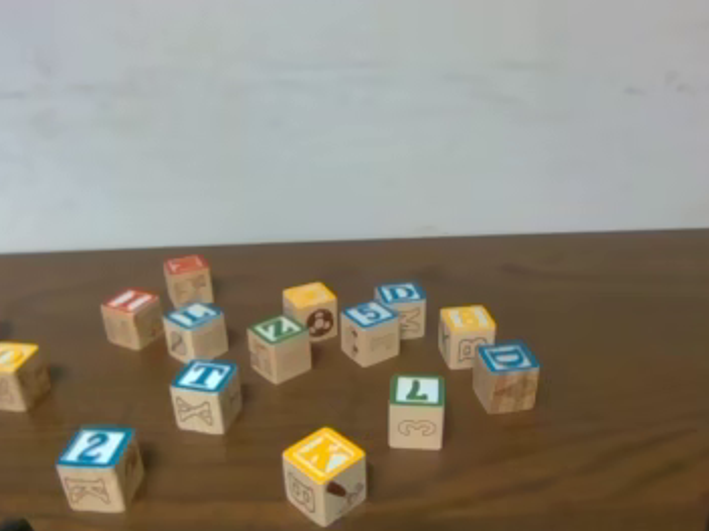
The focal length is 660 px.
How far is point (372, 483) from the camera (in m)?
0.34
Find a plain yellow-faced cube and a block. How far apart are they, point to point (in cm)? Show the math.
Plain yellow-faced cube: at (465, 330), depth: about 42.0 cm
Block: at (322, 461), depth: about 31.3 cm
Gap across the image: about 10.6 cm
Depth gap = 42.0 - 31.3 = 10.7 cm
Total distance = sqrt(gap across the image^2 + depth gap^2) = sqrt(10.6^2 + 10.7^2) = 15.1 cm
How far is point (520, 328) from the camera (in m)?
0.48
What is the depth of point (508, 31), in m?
0.54
